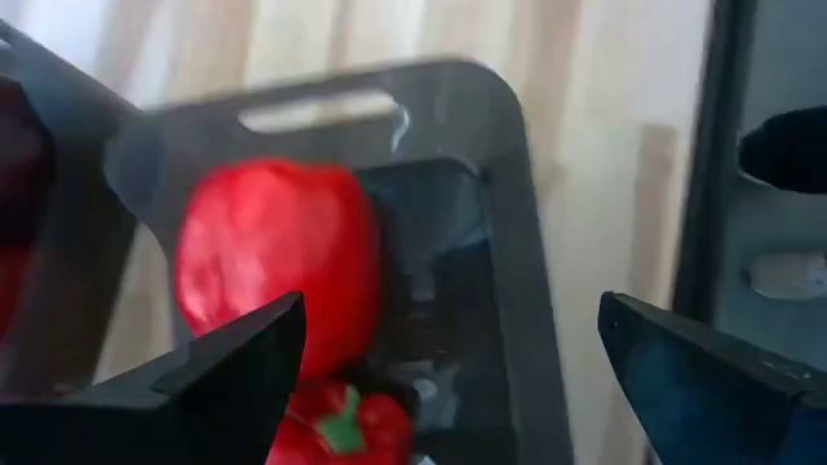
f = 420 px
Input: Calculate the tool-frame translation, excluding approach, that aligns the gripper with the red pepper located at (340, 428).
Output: left by 1.6 in, down by 2.7 in
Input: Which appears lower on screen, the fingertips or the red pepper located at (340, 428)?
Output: the red pepper located at (340, 428)
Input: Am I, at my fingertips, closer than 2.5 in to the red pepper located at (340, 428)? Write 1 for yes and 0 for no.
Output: 0
